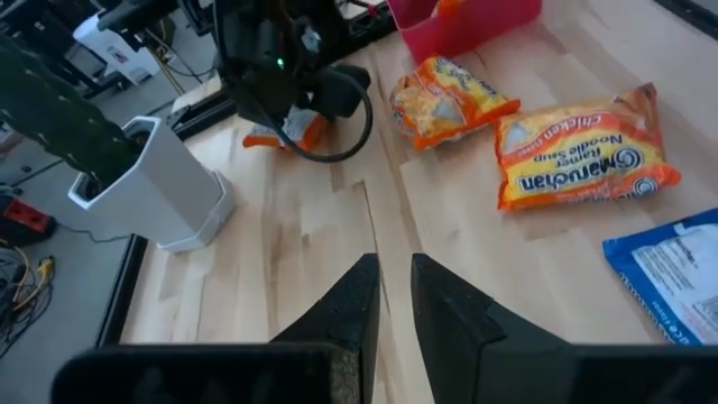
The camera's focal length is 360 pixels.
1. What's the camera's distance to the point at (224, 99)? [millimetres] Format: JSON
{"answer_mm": 678}
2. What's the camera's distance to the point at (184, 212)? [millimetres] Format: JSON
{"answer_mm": 449}
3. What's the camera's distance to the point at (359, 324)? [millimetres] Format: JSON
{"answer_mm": 64}
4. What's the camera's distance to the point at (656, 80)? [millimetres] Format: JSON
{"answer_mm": 337}
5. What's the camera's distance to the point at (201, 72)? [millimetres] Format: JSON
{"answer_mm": 2986}
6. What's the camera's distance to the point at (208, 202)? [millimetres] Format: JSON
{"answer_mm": 475}
